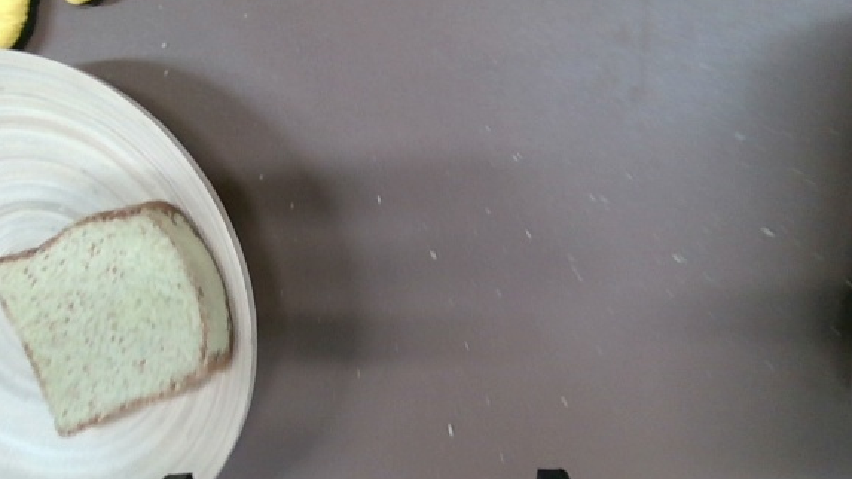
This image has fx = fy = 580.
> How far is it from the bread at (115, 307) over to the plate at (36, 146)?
11 cm
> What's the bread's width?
12 cm
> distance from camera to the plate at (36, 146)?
34 cm
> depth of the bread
32 cm
